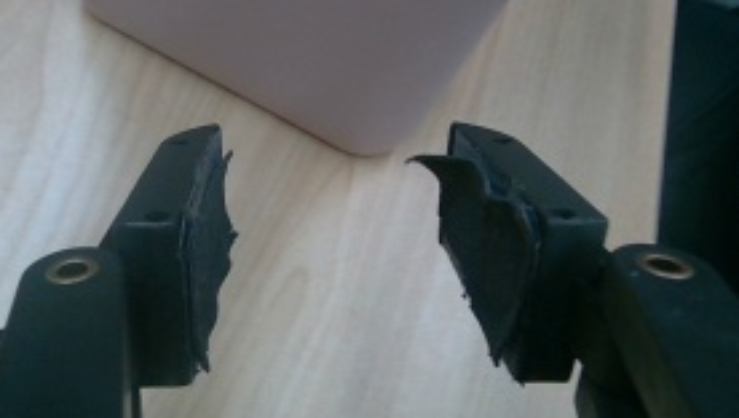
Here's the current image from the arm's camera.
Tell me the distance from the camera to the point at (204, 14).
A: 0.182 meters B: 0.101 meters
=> A
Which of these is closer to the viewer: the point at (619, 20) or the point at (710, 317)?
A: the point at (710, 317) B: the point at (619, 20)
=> A
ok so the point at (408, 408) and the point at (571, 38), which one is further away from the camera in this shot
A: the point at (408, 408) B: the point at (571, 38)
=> B
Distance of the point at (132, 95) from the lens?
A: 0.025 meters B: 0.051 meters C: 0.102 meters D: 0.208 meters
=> D
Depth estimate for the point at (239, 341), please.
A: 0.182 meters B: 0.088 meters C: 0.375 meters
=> A
